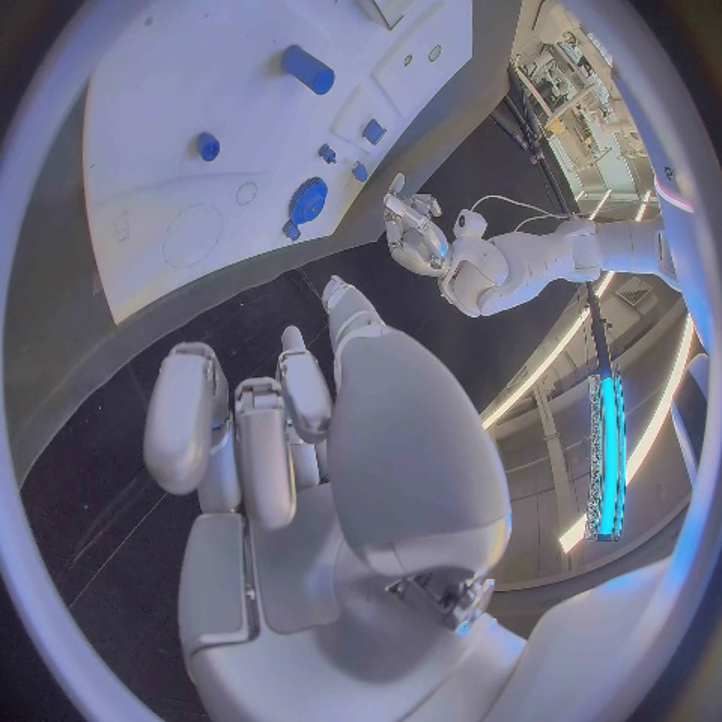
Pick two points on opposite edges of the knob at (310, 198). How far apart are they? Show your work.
Real span: about 6.4 cm
Endpoints: (289, 220), (326, 184)
Span in pixels = sqrt((326 - 289)^2 + (220 - 184)^2) = 52 px
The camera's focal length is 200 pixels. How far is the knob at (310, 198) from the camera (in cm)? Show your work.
Depth = focal length * real span / span in pixels = 200 * 6.4 / 52 = 24.6 cm
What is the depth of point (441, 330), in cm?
105.6
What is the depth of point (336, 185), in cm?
27.8
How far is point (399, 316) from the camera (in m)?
1.059
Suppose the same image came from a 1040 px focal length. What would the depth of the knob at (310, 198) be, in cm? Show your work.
Depth = focal length * real span / span in pixels = 1040 * 6.4 / 52 = 128.0 cm
